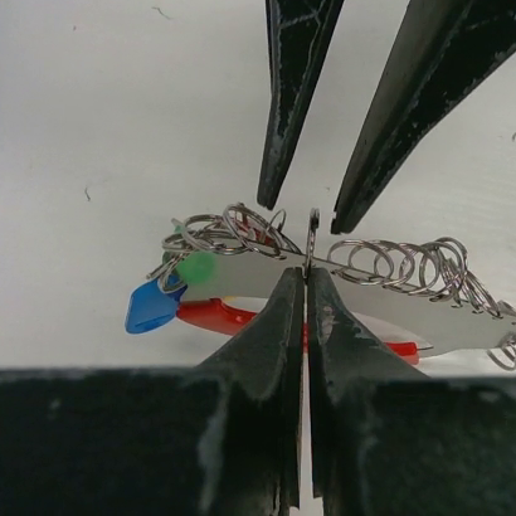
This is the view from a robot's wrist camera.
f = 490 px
With respect to the fingertips, the green tag @ column 199, row 269 shows up on the left side of the frame.
The gripper backs away from the blue tag @ column 151, row 307 by moving to the right.
